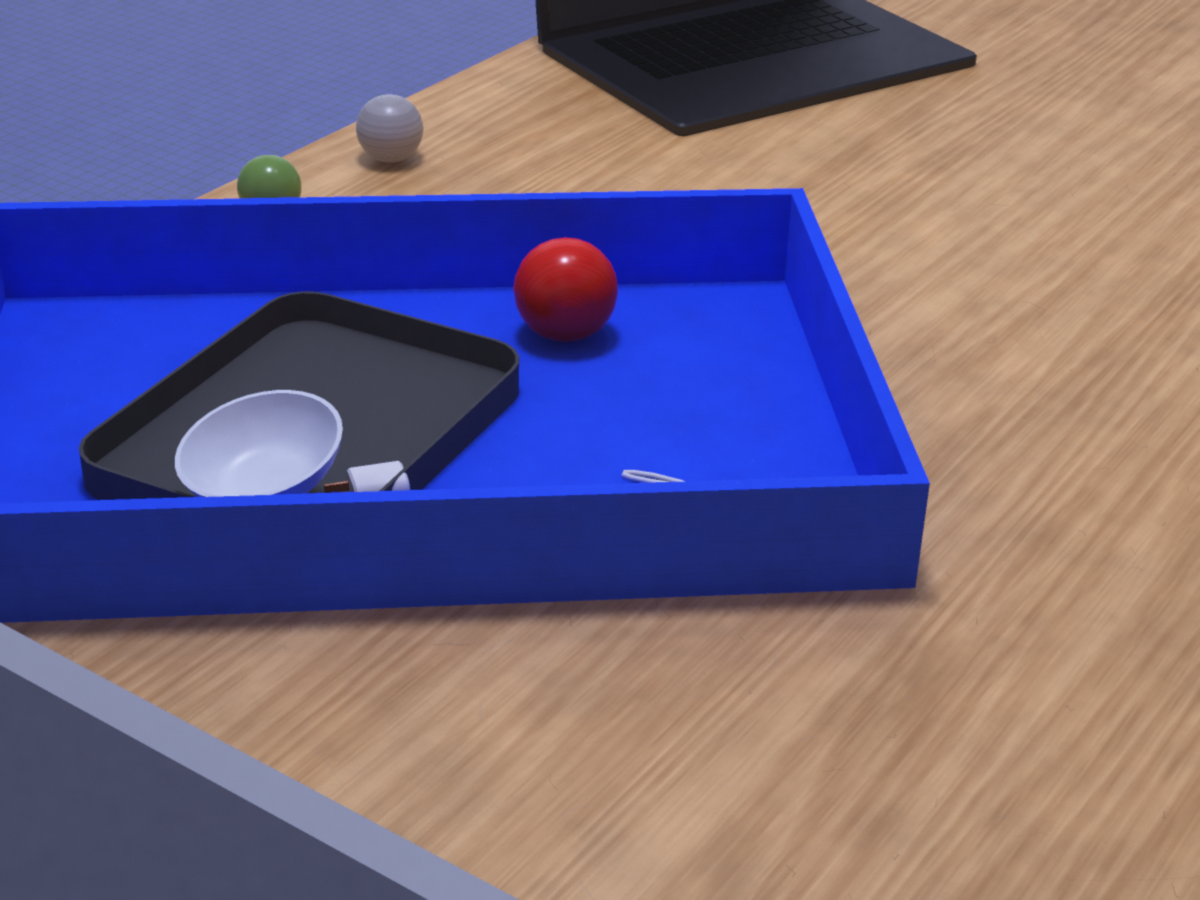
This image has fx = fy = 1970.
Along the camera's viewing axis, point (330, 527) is 1.11 meters out.
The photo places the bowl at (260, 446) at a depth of 1.22 meters.
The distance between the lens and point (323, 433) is 1.21 meters.
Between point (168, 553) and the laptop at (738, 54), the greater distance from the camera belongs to the laptop at (738, 54).
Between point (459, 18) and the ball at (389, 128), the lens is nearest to the ball at (389, 128).
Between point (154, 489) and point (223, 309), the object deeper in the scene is point (223, 309).
